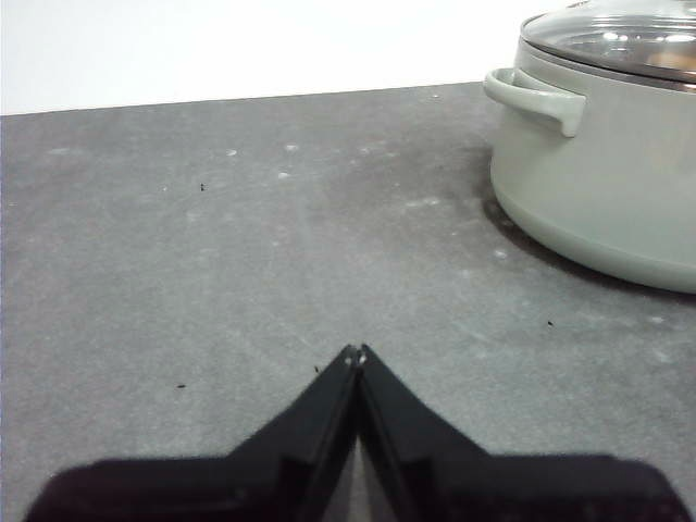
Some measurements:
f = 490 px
Depth estimate for pixel (422, 194), please. Report lengths in centimetres. Round it.
Answer:
The camera is 45 cm from pixel (422, 194).
Estimate the true distance between pixel (422, 194) and pixel (61, 331). Report lengths in centimetres. Round it.
Answer:
The distance is about 30 cm.
Does pixel (61, 331) appear deeper in the image than pixel (99, 418)?
Answer:
yes
Report the depth value at pixel (679, 179). Report lengths in centimetres. Round it.
Answer:
Around 27 cm.
Is pixel (13, 438) nearer than 10 cm to the camera or not?
Answer:
no
When you look at this photo, can you tell me which of the two, pixel (551, 278) or pixel (72, 131), is positioned farther away from the camera that took it?
Answer:
Pixel (72, 131) is the more distant one.
